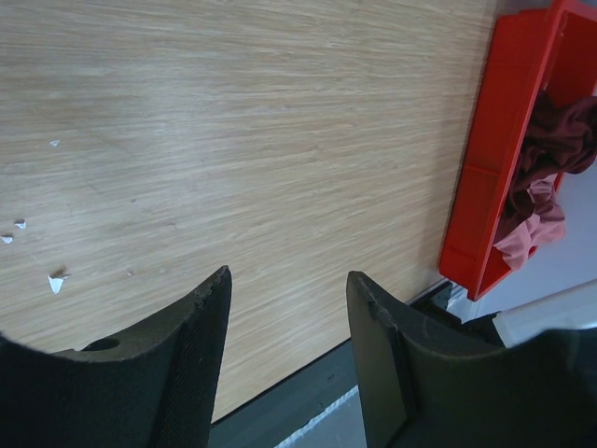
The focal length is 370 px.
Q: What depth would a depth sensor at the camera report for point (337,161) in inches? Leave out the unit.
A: 14.9
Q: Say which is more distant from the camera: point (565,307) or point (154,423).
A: point (565,307)
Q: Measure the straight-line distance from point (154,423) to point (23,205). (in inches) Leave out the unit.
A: 8.1
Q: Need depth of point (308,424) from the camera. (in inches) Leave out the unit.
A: 20.8
